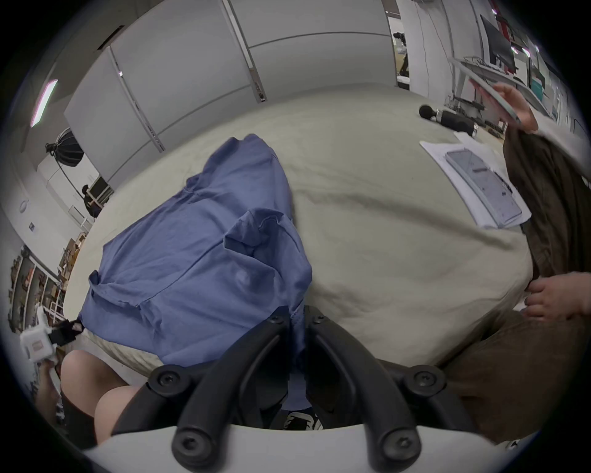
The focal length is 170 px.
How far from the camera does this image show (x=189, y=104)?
3.163 ft

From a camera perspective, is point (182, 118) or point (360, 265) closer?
point (360, 265)

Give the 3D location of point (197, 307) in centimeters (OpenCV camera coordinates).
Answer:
(-10.1, 7.3, 15.5)

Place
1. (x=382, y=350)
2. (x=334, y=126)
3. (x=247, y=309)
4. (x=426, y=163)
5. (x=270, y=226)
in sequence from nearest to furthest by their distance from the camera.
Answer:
1. (x=382, y=350)
2. (x=247, y=309)
3. (x=270, y=226)
4. (x=426, y=163)
5. (x=334, y=126)

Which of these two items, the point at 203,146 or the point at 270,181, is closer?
the point at 270,181

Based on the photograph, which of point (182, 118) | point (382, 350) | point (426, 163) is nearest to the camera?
point (382, 350)

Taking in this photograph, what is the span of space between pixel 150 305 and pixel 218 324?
11.5 cm

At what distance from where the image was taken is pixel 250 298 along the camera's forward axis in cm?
15.0

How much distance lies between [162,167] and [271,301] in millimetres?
737

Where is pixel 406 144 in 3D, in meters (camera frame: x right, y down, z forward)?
(0.205, -0.171, 0.253)

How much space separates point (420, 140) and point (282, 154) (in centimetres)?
28.0

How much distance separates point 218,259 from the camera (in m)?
0.182

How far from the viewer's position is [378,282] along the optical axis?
143 mm

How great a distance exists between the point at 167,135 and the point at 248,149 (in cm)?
148.3

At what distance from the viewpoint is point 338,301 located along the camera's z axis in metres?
0.143

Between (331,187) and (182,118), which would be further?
(182,118)

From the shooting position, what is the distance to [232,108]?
1.095 m

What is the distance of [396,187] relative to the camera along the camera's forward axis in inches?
7.83

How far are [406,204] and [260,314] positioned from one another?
0.196 meters

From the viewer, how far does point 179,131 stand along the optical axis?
3.643 feet

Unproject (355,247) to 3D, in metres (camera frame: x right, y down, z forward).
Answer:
(0.060, 0.010, 0.168)

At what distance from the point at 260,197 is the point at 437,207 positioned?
223 millimetres

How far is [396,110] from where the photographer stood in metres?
0.368
